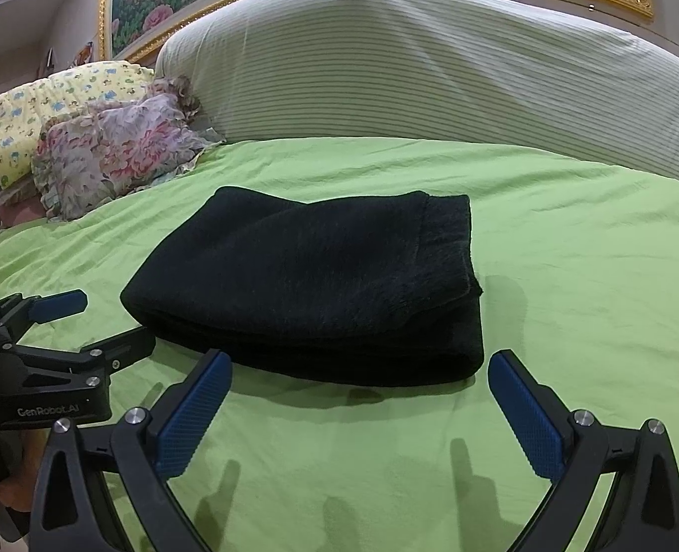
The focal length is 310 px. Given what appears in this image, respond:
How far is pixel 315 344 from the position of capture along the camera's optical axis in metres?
0.158

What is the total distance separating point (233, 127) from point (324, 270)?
599mm

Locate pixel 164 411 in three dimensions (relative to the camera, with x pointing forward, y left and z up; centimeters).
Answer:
(7.4, 5.4, -4.1)

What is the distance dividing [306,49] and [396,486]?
0.620m

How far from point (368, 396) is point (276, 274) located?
0.091 metres

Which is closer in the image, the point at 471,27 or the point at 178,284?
the point at 178,284

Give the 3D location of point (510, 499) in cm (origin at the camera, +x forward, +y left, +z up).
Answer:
(9.8, -7.8, -10.9)

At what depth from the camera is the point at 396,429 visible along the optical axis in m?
0.147

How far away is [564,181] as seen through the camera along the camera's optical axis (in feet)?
1.092

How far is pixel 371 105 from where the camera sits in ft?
1.564

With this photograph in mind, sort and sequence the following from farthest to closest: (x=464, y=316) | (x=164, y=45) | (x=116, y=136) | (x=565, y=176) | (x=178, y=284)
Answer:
(x=164, y=45)
(x=116, y=136)
(x=565, y=176)
(x=178, y=284)
(x=464, y=316)

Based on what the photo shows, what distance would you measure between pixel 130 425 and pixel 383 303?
124mm

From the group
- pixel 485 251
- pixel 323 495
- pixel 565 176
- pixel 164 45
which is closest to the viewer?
pixel 323 495

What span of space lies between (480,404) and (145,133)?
759 mm

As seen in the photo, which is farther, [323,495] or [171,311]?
[171,311]

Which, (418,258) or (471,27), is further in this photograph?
(471,27)

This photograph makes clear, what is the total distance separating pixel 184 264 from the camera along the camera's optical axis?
201mm

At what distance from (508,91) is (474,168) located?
17.0 cm

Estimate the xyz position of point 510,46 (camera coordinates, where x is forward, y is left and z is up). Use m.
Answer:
(0.335, -0.278, 0.381)

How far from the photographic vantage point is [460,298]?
0.153 meters

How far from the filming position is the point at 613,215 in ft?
0.853

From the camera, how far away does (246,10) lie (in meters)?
0.435

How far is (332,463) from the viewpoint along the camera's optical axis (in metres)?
0.136
